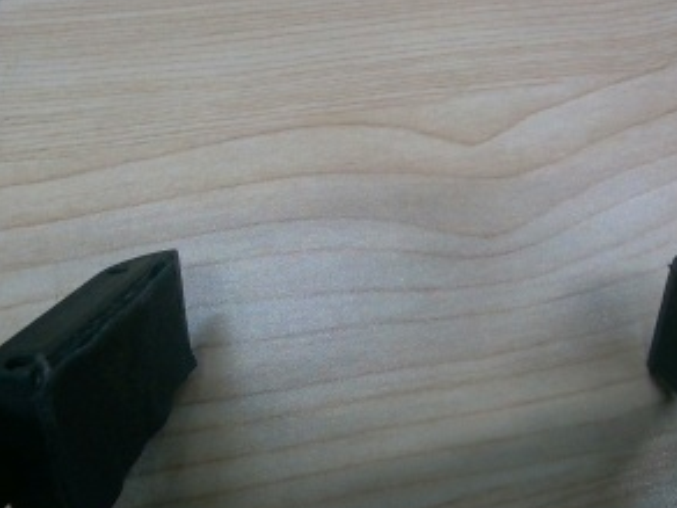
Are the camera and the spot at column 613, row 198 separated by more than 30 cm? No
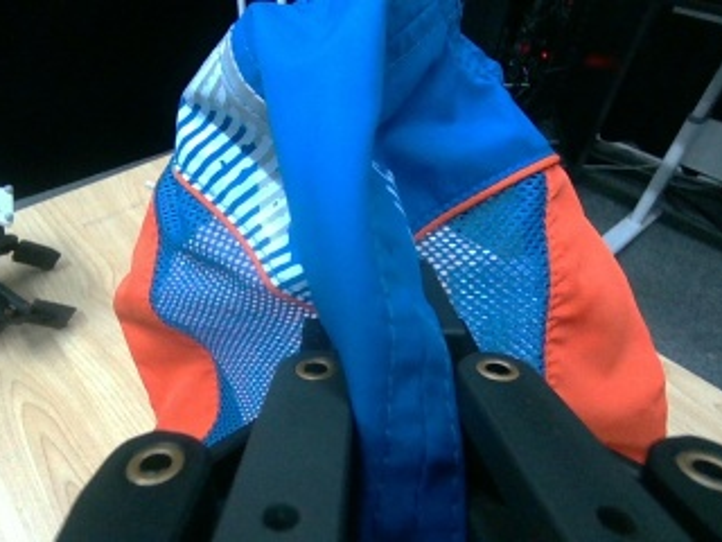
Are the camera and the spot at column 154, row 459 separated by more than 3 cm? Yes
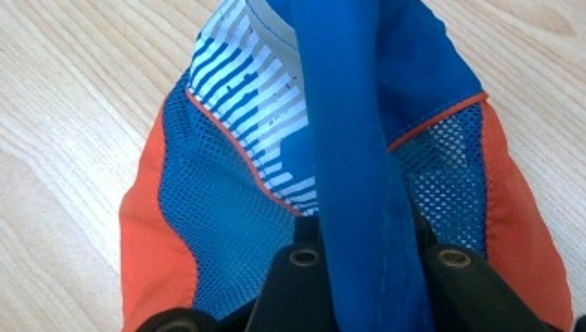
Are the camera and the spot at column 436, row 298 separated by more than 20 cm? No
